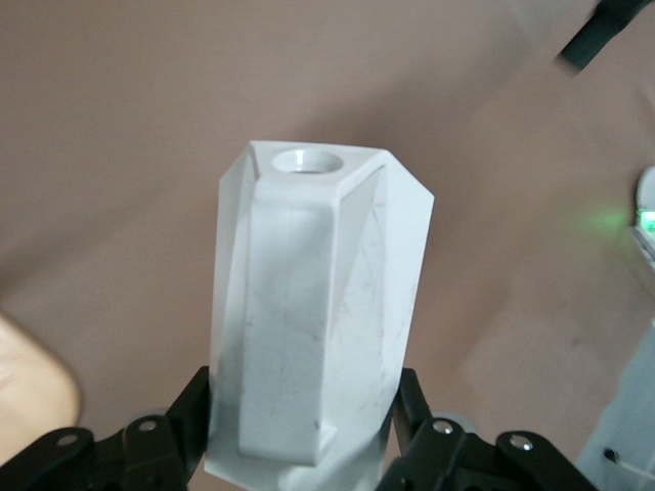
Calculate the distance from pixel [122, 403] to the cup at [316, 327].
0.439 m
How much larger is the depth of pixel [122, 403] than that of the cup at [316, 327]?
0.339 m
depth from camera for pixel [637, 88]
0.823 m
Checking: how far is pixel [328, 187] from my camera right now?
0.103 m
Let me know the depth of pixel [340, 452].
0.124 m
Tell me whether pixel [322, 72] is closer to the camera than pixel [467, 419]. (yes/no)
yes
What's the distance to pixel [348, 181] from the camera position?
0.106 m
